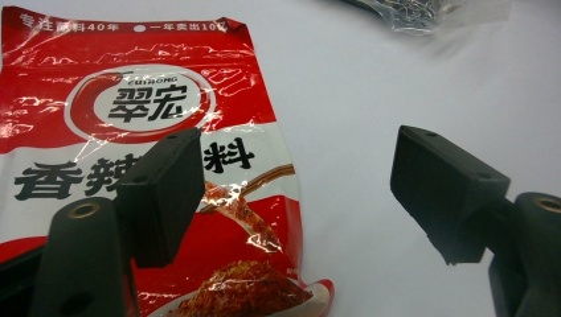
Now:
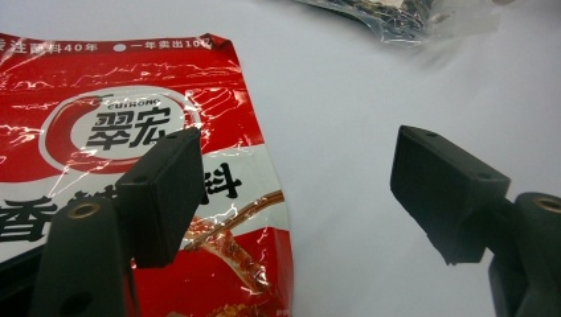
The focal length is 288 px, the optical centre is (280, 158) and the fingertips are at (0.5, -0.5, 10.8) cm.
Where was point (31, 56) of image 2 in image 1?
[57, 33]
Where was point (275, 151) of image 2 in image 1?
[287, 129]
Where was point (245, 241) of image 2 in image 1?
[257, 206]
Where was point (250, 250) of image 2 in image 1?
[262, 214]
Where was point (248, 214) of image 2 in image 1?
[260, 183]
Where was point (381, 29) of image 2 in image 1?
[392, 18]
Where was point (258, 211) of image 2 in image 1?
[270, 181]
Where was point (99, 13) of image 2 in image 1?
out of view
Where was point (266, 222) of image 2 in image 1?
[278, 191]
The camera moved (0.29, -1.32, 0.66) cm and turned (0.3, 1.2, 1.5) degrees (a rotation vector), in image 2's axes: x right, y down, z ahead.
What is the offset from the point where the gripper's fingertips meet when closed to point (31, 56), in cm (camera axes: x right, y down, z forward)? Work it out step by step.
Same point in image 1: (57, 33)
Lens distortion: small
With the camera's turn undone = (57, 33) rotated by (-0.3, -1.2, -1.5) degrees = (44, 39)
Shift in y = 39 - 56 = -17 px
Pixels from centre = 39 - 158 = -119 px
Depth = (focal length * move down - pixels from centre * move ahead) / shift = (288 * (-1.32) - (-119) * 0.66) / (-17) = (-380.16 - (-78.54)) / (-17) = -301.62 / (-17) = 17.7 cm
Right of the camera: about -15.5 cm
Down from the camera: about -6.4 cm
From the fingertips = (right, down, depth) - fingertips = (-15.5, -6.4, 17.7) - (0.5, -0.5, 10.8) = (-16.0, -5.9, 6.9) cm
Would closing now pinch that exact spot? no
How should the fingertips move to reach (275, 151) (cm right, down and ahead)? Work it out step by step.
Same point in image 1: (287, 129)
Lens distortion: small
With the camera's turn undone = (287, 129) rotated by (-0.3, -1.2, -1.5) degrees = (280, 130)
Shift in y = 130 - 151 = -21 px
Pixels from centre = 130 - 158 = -28 px
Depth = (focal length * move down - pixels from centre * move ahead) / shift = (288 * (-1.32) - (-28) * 0.66) / (-21) = (-380.16 - (-18.48)) / (-21) = -361.68 / (-21) = 17.2 cm
Right of the camera = (x - centre x) * depth / focal length = (275 - 280) * 17.2 / 288 = -0.3 cm
Down from the camera = (y - centre y) * depth / focal length = (151 - 158) * 17.2 / 288 = -0.4 cm
From the fingertips = (right, down, depth) - fingertips = (-0.3, -0.4, 17.2) - (0.5, -0.5, 10.8) = (-0.8, 0.1, 6.4) cm
Would closing now pinch that exact spot? no
